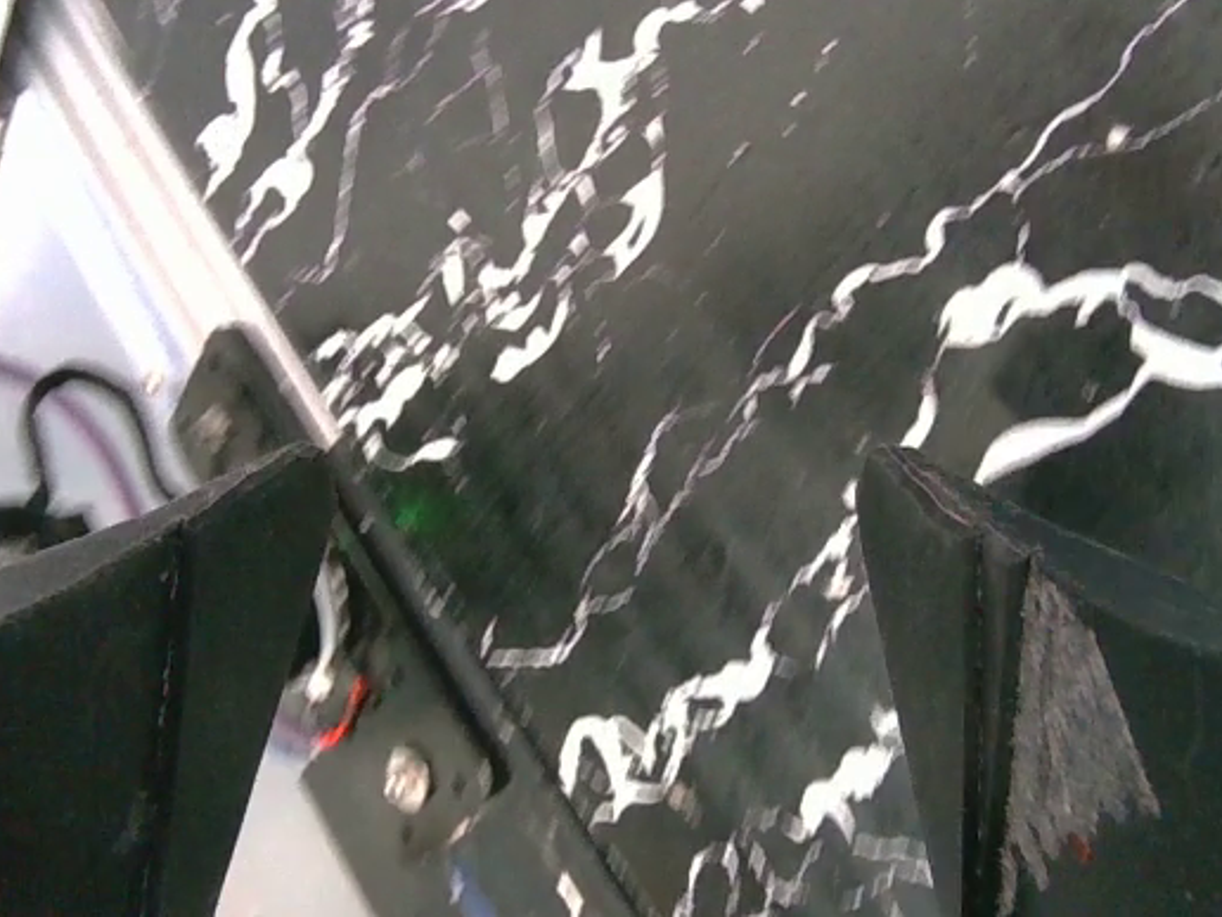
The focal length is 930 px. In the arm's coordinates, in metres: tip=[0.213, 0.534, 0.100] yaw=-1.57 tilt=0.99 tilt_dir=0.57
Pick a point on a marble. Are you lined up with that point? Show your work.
Marble: pixel (671, 145)
Going straight down, the gripper lands at: (815, 407)
Offset right in the picture ≈ -0.038 m
Offset up in the picture ≈ 0.059 m
Picture right, in the arm's axes = (cos(yaw), sin(yaw)) = (cos(-1.57), sin(-1.57)) = (0.001, -1.000)
Picture up, in the arm's axes = (-sin(yaw), cos(yaw)) = (1.000, 0.001)
Move = offset right × picture right + offset up × picture up = -0.038 × (0.001, -1.000) + 0.059 × (1.000, 0.001) = (0.059, 0.038) m
Goal = tip + move = (0.213, 0.534) + (0.059, 0.038) = (0.272, 0.572) m
Length of the move = √(0.059² + 0.038²) = 0.070 m
Lined up (within 0.02 m)? 0.070 ≥ 0.02, so no
